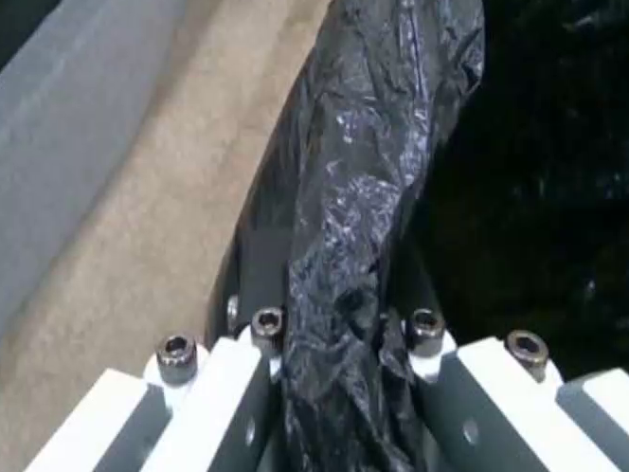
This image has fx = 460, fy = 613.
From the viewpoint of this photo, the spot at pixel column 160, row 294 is 0.539 metres away.
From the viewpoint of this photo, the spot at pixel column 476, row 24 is 0.121 metres away.
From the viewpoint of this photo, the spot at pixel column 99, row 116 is 0.532 metres away.
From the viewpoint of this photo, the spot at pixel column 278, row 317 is 0.104 metres away.
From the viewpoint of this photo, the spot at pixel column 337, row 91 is 0.112 metres away.
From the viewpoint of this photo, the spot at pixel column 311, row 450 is 0.090 metres away.
